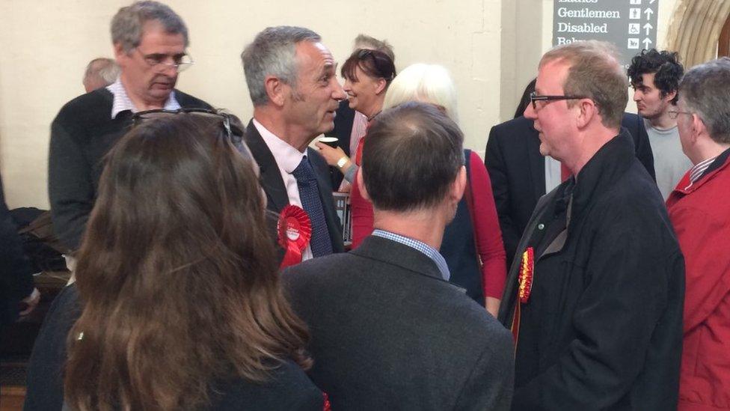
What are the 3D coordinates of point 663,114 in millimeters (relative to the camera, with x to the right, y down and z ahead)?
(1446, -438, 4008)

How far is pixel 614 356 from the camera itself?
179cm

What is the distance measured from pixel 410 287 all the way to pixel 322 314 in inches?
6.6

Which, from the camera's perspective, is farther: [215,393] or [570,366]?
[570,366]

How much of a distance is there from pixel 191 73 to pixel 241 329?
4291 mm

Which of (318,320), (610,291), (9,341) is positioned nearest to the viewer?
(318,320)

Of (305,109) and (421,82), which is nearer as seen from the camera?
(305,109)

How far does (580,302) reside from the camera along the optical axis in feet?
6.12

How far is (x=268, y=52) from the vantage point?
2.28m

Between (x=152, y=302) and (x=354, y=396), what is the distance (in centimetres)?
42

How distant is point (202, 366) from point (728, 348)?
4.72ft

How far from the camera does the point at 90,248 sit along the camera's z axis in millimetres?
1235

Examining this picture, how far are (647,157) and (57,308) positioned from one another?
105 inches

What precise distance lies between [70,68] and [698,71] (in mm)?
4068

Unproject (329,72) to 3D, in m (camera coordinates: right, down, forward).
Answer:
(-0.10, -0.37, 2.31)

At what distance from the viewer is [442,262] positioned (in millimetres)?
1547

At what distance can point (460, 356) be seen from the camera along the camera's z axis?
1.33m

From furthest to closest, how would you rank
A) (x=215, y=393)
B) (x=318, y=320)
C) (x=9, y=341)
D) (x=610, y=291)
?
(x=9, y=341) → (x=610, y=291) → (x=318, y=320) → (x=215, y=393)

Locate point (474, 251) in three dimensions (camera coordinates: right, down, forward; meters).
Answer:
(0.36, 0.15, 2.72)

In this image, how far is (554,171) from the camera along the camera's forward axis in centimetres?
342

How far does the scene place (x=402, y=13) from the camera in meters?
5.04

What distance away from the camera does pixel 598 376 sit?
70.9 inches
